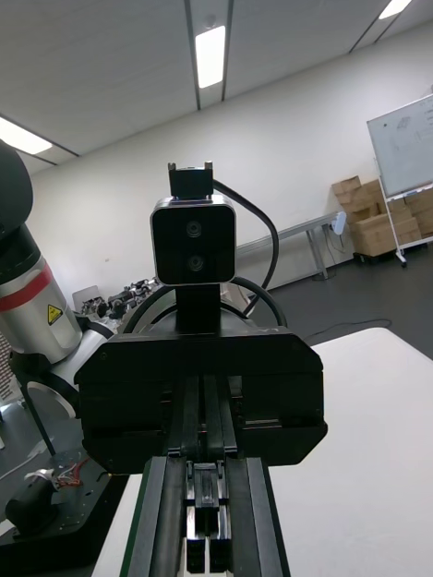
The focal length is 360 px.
Relative to the camera, is point (337, 454) nearer than point (298, 223)? Reply YES or NO. YES
Please identify which of point (45, 559) and point (311, 150) is nearest the camera. point (45, 559)
How far does point (290, 0) lie from the point of view of this shot, in metres? 2.88 m
Please report the distance between the lens and point (46, 95). I need it in metres. 3.02 m
If you stretched a string from point (290, 0) straight to point (311, 150), how long would it be, in metres? 1.65 m
